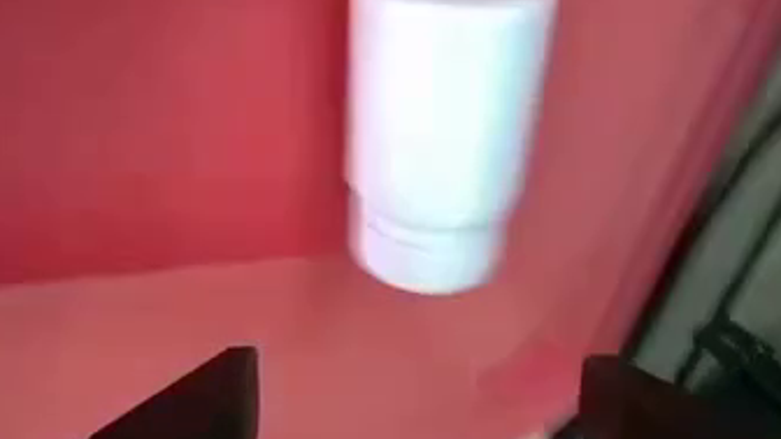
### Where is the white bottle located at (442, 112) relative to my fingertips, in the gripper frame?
Right by 0.006 m, then up by 0.032 m, then forward by 0.056 m.

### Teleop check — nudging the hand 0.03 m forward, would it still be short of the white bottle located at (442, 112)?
Yep.

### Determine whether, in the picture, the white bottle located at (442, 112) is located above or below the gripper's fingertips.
Above.

